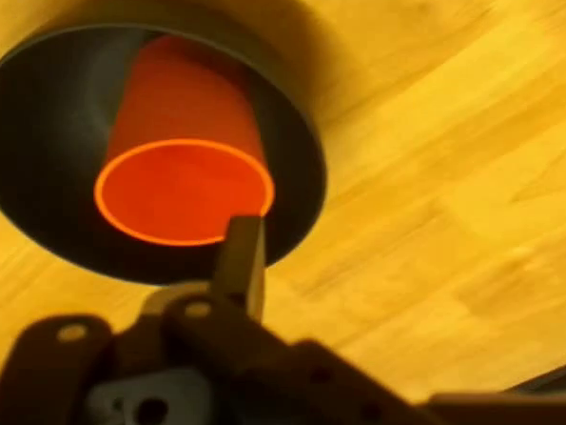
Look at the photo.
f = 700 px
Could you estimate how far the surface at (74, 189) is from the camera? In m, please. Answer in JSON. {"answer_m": 0.410}
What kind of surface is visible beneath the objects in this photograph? The objects are on a light, yellowish wooden surface.
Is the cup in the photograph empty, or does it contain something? It appears empty.
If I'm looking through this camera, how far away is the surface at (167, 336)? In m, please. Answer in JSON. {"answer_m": 0.115}
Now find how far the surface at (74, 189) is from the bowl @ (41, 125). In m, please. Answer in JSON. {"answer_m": 0.044}
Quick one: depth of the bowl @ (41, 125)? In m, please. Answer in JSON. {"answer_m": 0.385}
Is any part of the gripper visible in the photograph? Yes, it is visible.
